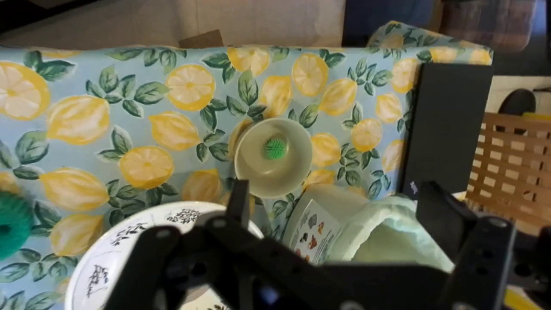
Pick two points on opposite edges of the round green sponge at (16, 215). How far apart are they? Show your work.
Real size: about 7.8 cm
Endpoints: (16, 195), (16, 250)
Apparent size = 250 - 195 = 55 px
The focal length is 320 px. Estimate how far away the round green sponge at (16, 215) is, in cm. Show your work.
Distance = focal length * real size / apparent size = 320 * 7.8 / 55 = 45.4 cm
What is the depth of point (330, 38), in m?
1.466
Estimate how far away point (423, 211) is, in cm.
15.6
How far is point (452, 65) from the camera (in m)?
0.697
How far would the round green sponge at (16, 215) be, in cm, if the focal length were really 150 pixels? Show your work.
Distance = focal length * real size / apparent size = 150 * 7.8 / 55 = 21.3 cm
